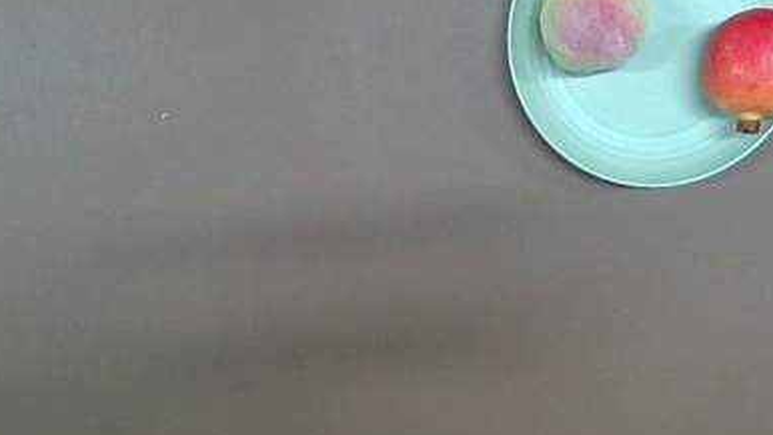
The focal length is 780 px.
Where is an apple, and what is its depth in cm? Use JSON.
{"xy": [759, 65], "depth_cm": 53.3}
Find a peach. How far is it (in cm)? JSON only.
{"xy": [595, 23], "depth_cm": 53.8}
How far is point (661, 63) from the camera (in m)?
0.599
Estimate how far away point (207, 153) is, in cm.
63.7
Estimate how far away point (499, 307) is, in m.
0.651
